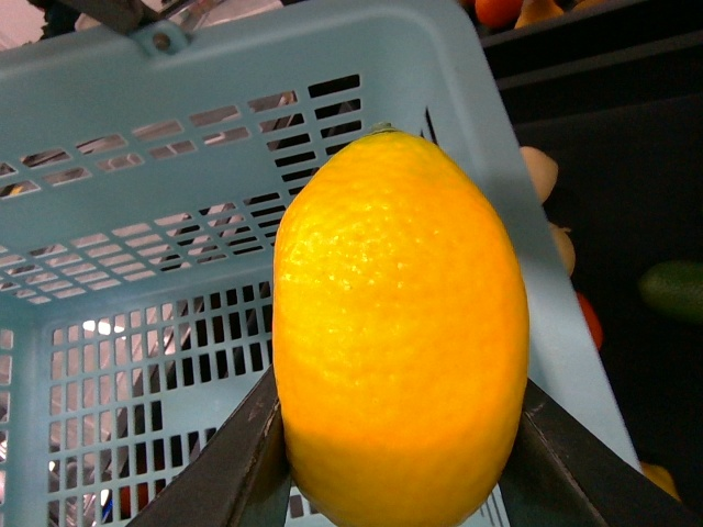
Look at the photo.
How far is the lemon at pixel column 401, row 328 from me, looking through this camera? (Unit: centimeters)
Approx. 6.7 cm

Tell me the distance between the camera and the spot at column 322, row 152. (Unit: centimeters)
Approx. 24.6 cm

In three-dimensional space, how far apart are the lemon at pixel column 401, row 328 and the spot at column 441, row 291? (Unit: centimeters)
Approx. 0.8 cm

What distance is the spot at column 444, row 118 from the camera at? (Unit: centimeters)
Approx. 17.5 cm

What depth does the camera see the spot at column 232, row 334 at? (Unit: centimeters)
Approx. 35.3 cm

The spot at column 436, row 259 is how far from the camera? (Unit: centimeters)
Approx. 6.9 cm

